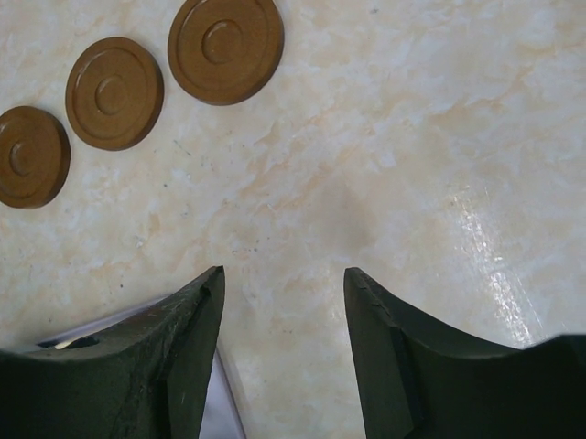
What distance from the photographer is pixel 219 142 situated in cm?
32.3

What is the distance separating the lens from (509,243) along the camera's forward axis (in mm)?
259

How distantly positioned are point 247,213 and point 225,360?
133mm

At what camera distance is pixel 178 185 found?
0.335m

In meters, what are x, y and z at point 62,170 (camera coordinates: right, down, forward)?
(-0.236, -0.053, 0.365)

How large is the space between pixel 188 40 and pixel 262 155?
0.414 ft

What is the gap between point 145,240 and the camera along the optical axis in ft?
1.130

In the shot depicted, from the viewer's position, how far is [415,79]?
0.910 ft

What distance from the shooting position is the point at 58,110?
0.375 m

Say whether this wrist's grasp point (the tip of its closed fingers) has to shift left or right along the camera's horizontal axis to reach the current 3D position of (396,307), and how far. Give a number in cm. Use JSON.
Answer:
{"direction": "right", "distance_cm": 3.1}

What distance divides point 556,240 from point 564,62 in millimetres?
125

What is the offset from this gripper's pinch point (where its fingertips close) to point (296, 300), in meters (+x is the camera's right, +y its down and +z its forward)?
(0.007, 0.046, 0.154)

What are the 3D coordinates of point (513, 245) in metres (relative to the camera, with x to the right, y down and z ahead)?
(0.160, 0.017, 0.258)

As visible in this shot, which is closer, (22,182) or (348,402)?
(348,402)

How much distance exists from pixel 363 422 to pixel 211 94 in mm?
304

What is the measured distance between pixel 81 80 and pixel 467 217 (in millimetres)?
378

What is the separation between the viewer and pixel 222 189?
32.2 centimetres

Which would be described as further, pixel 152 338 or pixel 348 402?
pixel 348 402

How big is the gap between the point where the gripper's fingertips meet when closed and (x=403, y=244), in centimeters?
15.8

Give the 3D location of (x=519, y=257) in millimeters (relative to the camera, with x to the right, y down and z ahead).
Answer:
(164, 25, 257)

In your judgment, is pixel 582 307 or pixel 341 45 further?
pixel 341 45

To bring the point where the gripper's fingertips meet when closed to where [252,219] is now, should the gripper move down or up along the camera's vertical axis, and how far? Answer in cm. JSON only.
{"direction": "up", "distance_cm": 2.2}

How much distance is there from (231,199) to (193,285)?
210mm

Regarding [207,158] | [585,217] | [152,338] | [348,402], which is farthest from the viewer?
[207,158]

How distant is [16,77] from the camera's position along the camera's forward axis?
39.2cm

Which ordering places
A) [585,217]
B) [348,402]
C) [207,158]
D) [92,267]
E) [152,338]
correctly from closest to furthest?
[152,338] < [585,217] < [348,402] < [207,158] < [92,267]

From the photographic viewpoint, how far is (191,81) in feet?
1.052
